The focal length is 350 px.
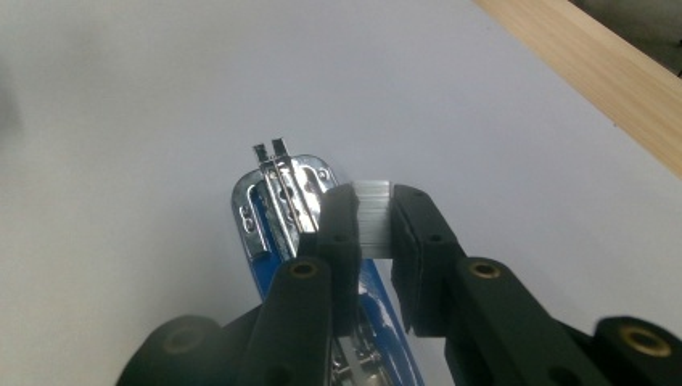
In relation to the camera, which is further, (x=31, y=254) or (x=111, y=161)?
(x=111, y=161)

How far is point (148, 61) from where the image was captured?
25.4 centimetres

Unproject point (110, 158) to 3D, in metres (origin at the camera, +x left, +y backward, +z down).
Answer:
(0.141, -0.213, -0.021)

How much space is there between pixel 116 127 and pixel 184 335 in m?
0.216

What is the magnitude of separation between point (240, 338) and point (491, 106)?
21.5 cm

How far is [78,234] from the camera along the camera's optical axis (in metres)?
0.189

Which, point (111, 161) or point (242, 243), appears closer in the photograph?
point (242, 243)

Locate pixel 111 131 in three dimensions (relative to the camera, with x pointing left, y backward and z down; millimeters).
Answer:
(147, -223, -39)

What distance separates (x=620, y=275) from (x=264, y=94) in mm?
226

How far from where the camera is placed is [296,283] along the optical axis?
0.064 m

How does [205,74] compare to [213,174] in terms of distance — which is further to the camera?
[205,74]

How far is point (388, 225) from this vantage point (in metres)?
0.092

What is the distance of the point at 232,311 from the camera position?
0.167 m

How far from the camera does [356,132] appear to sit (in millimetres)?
217

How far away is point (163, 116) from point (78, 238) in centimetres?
8.9

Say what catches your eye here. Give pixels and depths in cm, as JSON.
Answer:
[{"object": "metal staple channel", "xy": [279, 192], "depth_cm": 16.7}]

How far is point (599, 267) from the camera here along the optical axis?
0.564ft

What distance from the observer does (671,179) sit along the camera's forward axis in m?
0.194
